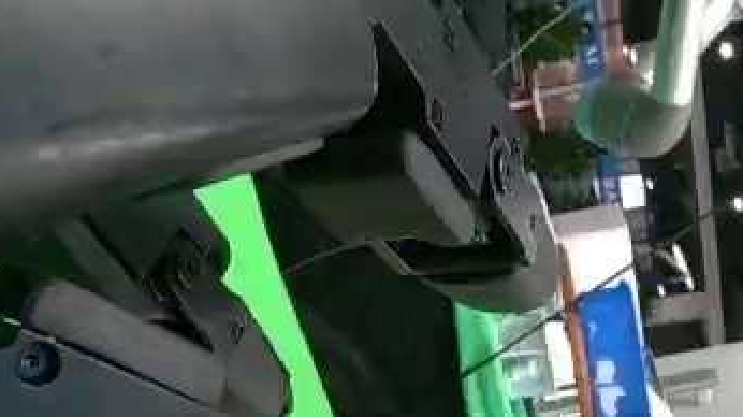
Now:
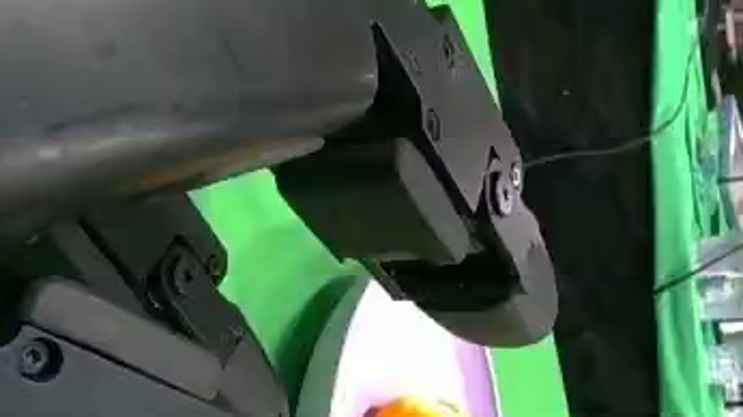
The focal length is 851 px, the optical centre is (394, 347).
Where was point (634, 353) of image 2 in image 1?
out of view
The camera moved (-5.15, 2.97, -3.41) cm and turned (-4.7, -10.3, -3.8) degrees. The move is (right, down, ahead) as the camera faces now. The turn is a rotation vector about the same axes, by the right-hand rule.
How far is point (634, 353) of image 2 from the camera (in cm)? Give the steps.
Match in image 1: out of view, so can't triangulate
Depth by eye: about 104.6 cm
